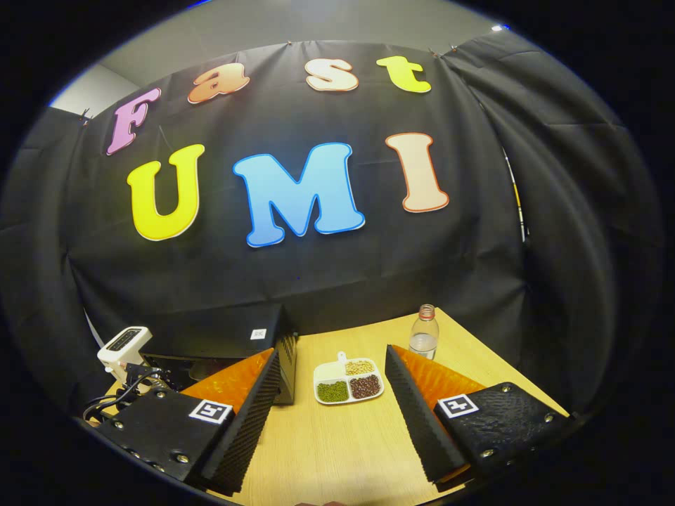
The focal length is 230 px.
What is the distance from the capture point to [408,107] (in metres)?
0.55

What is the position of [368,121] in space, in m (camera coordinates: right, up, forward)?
(0.093, 0.428, 0.538)

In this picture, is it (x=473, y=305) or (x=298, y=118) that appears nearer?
(x=298, y=118)

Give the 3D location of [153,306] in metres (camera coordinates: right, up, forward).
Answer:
(-0.623, -0.205, 0.550)

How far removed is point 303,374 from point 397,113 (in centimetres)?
88.2

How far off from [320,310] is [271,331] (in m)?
0.24

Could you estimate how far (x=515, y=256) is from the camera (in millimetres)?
635

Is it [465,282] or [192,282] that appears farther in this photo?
[465,282]

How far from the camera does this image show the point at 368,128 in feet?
1.78

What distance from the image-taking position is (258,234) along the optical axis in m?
0.56

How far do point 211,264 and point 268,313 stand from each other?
0.778 ft

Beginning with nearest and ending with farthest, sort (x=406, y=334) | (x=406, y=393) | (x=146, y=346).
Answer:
(x=406, y=393), (x=146, y=346), (x=406, y=334)

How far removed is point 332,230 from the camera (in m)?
0.59

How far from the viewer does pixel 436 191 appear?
1.958 feet

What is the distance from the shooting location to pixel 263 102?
0.48 m

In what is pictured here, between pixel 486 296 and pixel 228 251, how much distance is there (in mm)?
861

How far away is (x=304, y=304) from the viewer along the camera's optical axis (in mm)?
630

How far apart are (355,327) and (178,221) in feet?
2.14

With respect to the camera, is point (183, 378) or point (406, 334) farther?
point (406, 334)

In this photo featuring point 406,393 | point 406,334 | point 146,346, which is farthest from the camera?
point 406,334

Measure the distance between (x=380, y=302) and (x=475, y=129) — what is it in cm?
76.5

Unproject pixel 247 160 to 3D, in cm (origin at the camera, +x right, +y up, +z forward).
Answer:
(-23.3, 27.9, 51.1)

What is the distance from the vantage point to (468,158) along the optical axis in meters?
0.58
